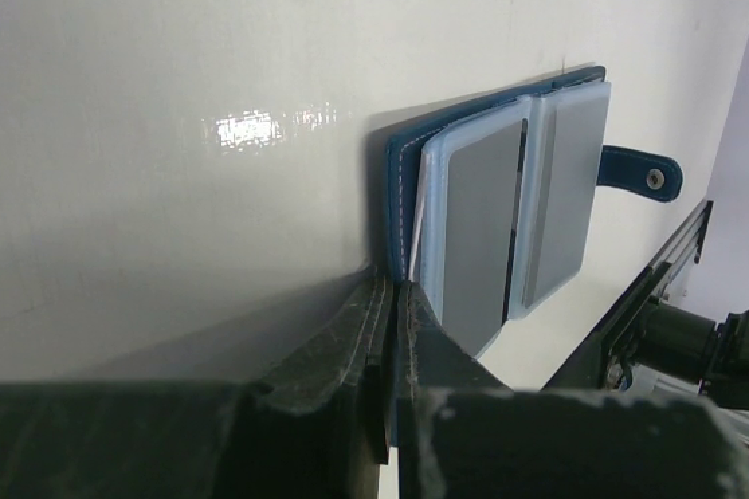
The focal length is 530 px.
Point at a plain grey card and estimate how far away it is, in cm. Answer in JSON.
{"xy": [575, 133], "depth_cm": 21.5}
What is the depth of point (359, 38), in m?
0.121
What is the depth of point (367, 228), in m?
0.141
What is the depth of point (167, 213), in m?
0.095
